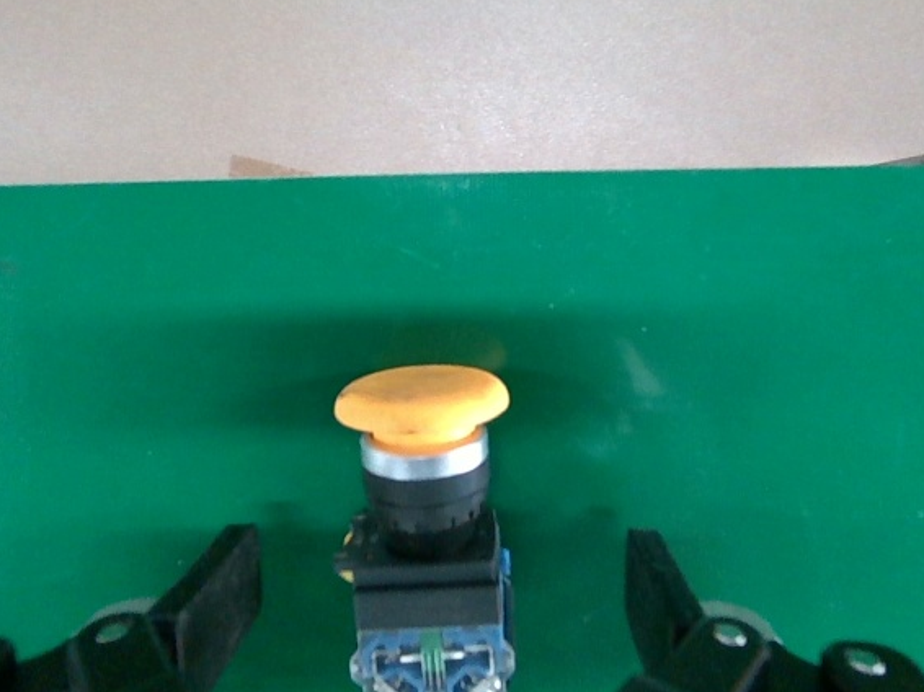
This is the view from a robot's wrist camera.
offset from gripper axis to the yellow-capped button @ 423,485 (mm)	4 left / 27 up
